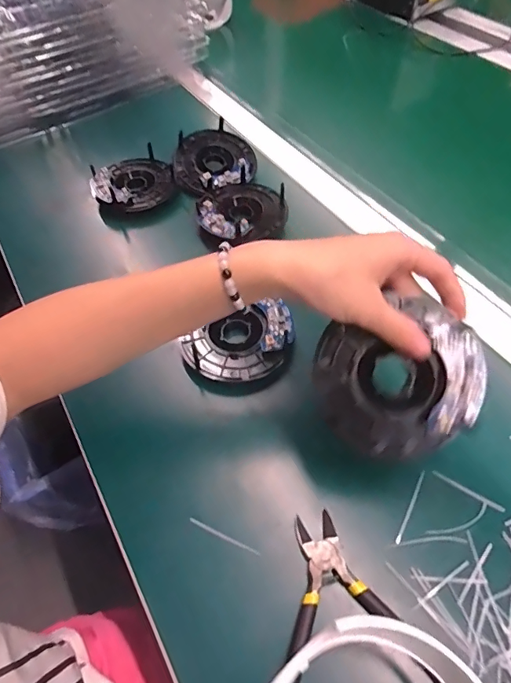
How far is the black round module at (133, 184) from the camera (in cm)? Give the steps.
Edge pixels: (92, 197), (171, 166)
True span ≈ 10.1 cm
Span in the image = √((171 - 92)² + (197 - 166)²) = 85 px
Focal length ≈ 450 px
Depth = focal length · true span / span in the image = 450 · 10.1 / 85 = 53.5 cm
